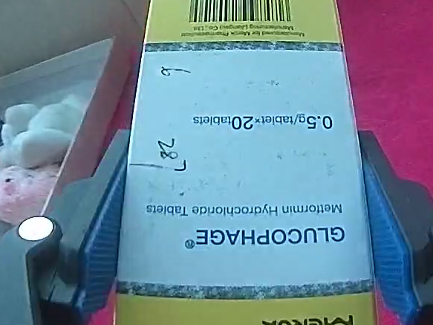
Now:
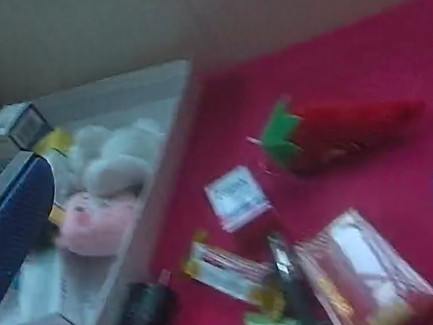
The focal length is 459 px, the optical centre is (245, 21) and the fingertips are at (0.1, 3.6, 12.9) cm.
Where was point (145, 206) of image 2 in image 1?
[63, 174]
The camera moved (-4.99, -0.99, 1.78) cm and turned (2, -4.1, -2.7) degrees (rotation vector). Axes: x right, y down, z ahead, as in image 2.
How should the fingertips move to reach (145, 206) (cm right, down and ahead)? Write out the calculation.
In image 1: (63, 174)
Lens distortion: too large to triangulate
Depth by eye ≈ 31.4 cm
Right of the camera ≈ -7.4 cm
Down from the camera ≈ 13.7 cm
From the fingertips = (right, down, depth) - fingertips = (-7.4, 13.7, 31.4) - (0.1, 3.6, 12.9) = (-7.5, 10.1, 18.5) cm
Between the fingers? no
